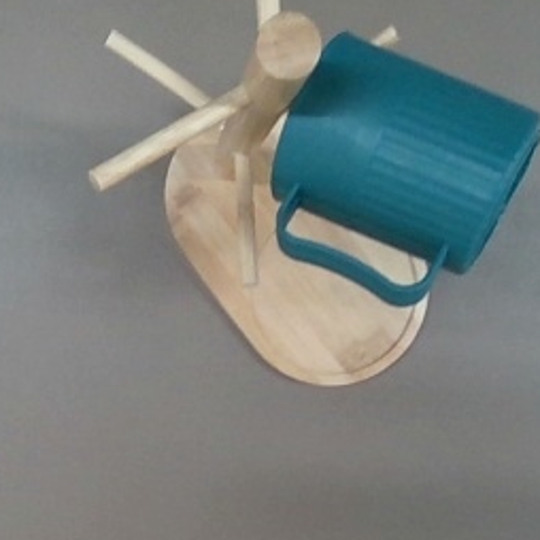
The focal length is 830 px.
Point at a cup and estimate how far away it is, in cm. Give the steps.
Location: (400, 152)
Edges: (285, 124), (497, 223)
Apparent size = √((497 − 285)² + (223 − 124)²) = 234 px
Physical size ≈ 10.1 cm
Depth = focal length × physical size ÷ apparent size = 830 × 10.1 ÷ 234 = 35.8 cm
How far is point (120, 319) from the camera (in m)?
0.600
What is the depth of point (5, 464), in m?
0.610
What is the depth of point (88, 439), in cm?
61.0
